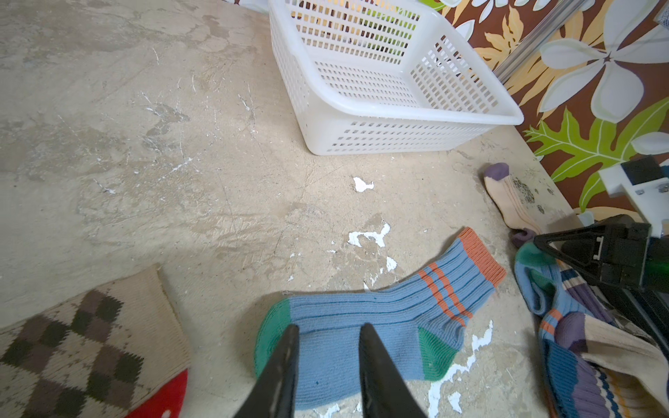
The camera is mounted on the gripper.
<question>Measure the gap from the fingertips to the white basket at [391, 86].</question>
<answer>roughly 442 mm</answer>
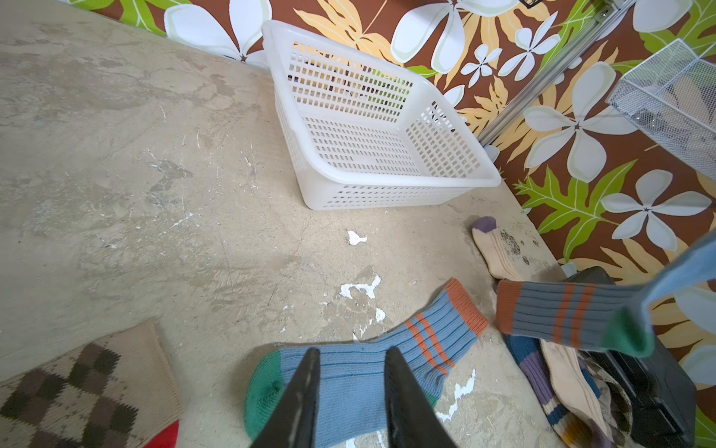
<question>Measure the gap from the fingertips to the white basket at [384, 146].</question>
<answer>roughly 438 mm</answer>
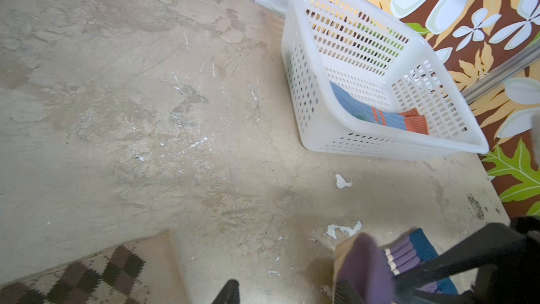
<question>Measure the gap from the fingertips to the white basket at [347, 44].</question>
<answer>roughly 426 mm</answer>
